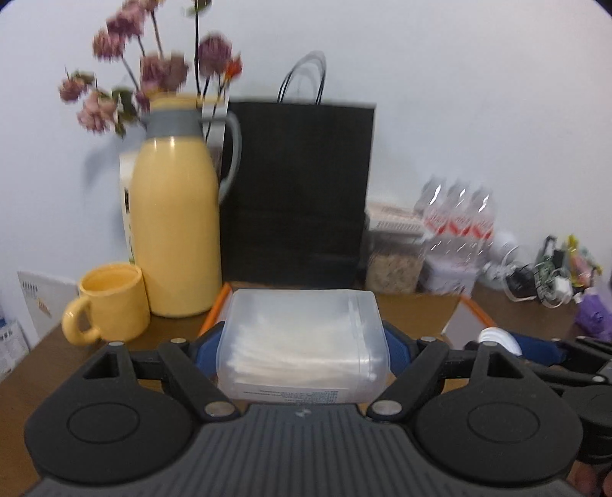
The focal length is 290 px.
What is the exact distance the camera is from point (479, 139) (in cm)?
51.1

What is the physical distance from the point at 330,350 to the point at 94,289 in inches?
14.35

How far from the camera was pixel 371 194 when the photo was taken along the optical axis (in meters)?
0.573

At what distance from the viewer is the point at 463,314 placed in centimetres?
34.9

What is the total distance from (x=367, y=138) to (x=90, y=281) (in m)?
0.470

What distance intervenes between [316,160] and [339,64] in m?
0.237

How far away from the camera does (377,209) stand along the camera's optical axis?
48.5 cm

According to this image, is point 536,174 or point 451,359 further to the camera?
point 536,174

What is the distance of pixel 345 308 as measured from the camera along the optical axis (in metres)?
0.139

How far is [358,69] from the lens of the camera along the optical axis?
1.581 feet

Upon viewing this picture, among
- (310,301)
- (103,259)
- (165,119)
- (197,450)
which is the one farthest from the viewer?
(103,259)

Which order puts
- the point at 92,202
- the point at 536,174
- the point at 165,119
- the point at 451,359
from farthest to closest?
the point at 92,202 → the point at 536,174 → the point at 165,119 → the point at 451,359

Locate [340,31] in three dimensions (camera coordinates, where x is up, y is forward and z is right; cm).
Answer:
(46.0, 45.1, 7.5)

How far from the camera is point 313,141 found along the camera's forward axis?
1.446ft

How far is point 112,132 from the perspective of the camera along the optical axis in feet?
1.759

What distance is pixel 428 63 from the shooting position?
1.516 ft

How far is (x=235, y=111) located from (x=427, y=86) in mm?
394

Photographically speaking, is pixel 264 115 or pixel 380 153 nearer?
pixel 264 115

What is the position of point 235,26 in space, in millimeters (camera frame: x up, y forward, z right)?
(486, 451, -145)

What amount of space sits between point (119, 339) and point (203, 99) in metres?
0.340

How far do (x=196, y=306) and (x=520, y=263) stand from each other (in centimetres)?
72.0

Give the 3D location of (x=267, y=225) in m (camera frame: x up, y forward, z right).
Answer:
(0.051, 0.490, -0.063)

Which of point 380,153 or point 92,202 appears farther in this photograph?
point 92,202
